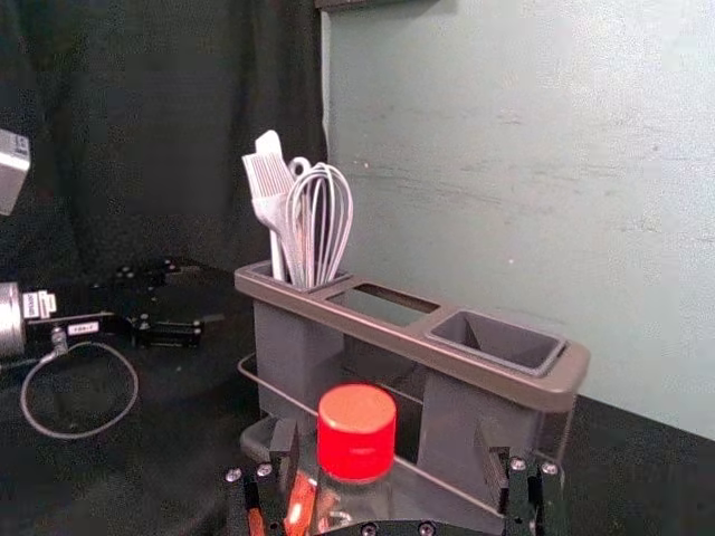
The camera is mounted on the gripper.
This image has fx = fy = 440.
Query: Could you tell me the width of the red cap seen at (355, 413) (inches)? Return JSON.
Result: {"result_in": 1.1}
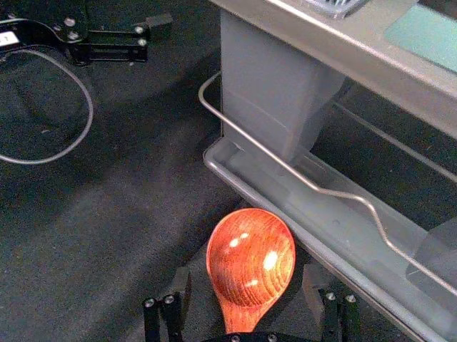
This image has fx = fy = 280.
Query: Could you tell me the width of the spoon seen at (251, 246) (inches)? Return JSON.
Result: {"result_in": 2.4}
